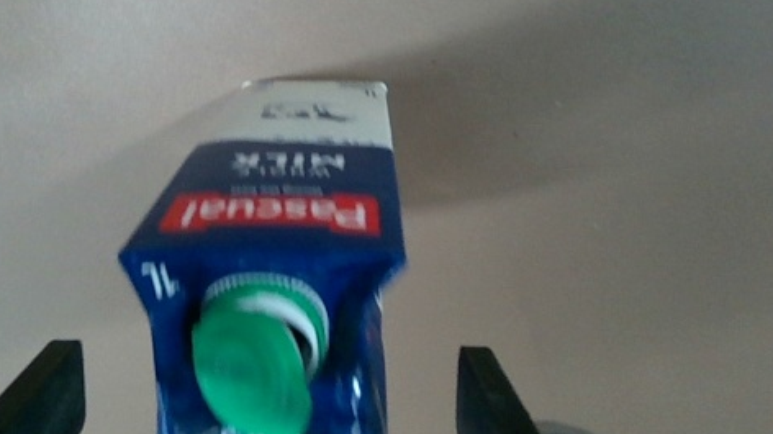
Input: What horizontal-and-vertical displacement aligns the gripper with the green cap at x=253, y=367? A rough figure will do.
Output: Left by 2 millimetres, up by 15 millimetres
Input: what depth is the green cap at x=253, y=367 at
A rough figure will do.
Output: 138 millimetres
